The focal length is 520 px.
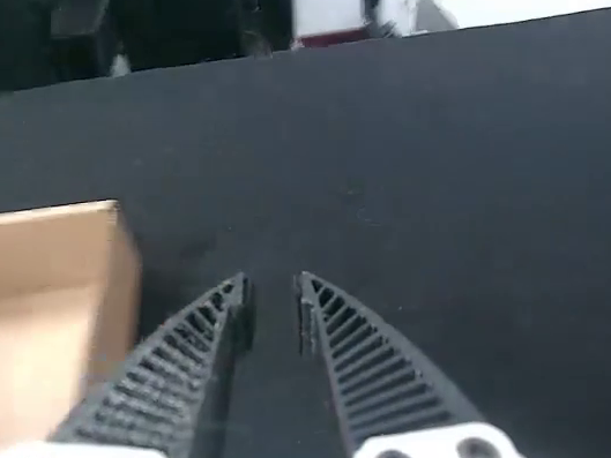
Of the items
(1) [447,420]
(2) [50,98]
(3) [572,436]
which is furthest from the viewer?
(2) [50,98]

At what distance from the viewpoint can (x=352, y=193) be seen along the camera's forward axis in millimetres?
299

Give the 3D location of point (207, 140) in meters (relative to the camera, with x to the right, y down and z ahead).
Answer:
(-0.064, -0.058, 0.341)

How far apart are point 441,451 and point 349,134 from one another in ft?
0.881

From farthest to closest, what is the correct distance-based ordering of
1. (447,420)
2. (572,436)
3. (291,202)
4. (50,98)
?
1. (50,98)
2. (291,202)
3. (572,436)
4. (447,420)

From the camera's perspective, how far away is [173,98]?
37.4 cm

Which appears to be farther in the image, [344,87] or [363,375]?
[344,87]

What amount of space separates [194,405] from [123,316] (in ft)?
0.528

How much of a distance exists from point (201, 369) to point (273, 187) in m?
0.212

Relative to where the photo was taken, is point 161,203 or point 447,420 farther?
point 161,203

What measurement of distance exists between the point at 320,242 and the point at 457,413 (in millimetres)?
190

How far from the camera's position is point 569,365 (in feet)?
0.737

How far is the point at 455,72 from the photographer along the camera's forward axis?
365mm

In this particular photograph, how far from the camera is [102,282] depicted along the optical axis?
222 mm

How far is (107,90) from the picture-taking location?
0.387m

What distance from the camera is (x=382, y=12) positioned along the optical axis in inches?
58.97

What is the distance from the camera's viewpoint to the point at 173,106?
36.7cm

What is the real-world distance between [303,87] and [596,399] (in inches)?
10.13

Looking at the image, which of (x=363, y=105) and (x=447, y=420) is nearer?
(x=447, y=420)

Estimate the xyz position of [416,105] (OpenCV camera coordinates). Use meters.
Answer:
(0.073, -0.082, 0.345)

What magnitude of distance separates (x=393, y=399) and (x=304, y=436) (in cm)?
13.2

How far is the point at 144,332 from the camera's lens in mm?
253

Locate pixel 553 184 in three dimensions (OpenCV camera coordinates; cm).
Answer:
(13.7, -2.5, 29.1)
